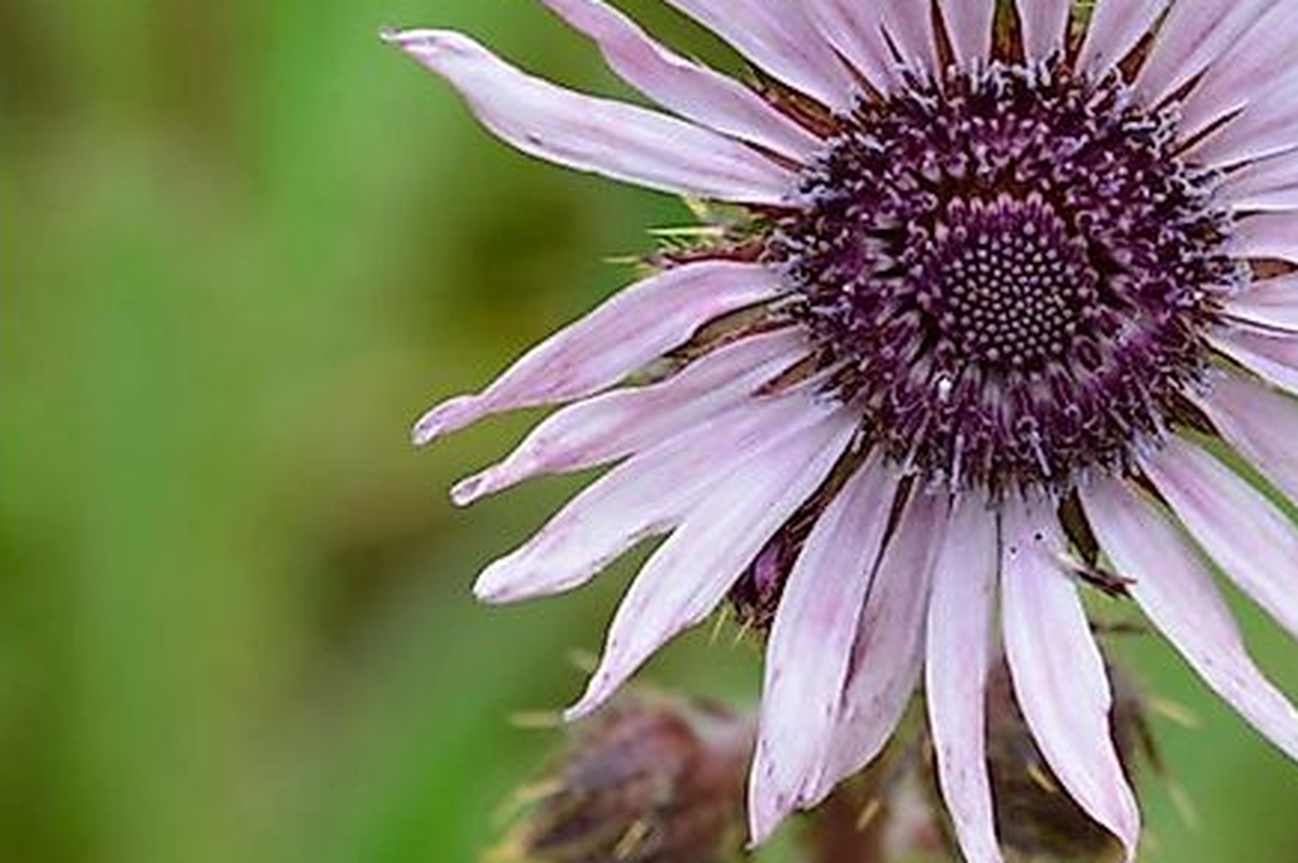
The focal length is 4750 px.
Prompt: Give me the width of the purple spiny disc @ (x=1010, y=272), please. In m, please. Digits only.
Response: 0.026

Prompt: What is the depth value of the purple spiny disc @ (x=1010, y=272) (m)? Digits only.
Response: 0.302

